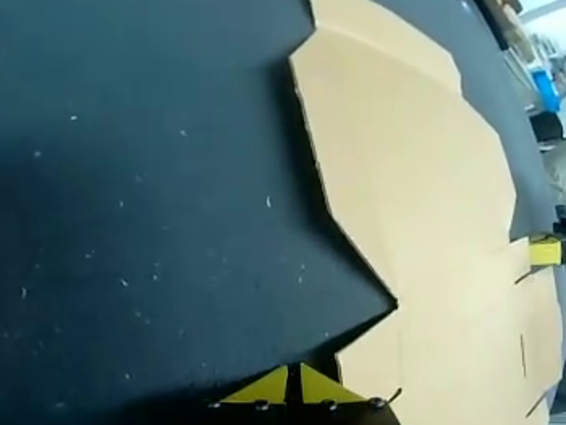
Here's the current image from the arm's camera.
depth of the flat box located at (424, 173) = 7.1 inches.
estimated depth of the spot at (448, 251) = 7.0 inches.
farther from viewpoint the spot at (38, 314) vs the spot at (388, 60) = The spot at (388, 60).
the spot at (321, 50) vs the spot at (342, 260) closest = The spot at (342, 260).
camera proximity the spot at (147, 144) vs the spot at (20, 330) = The spot at (20, 330).
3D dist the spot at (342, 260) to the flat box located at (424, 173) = 3.5 inches.
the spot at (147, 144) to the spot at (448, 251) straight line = 6.4 inches.
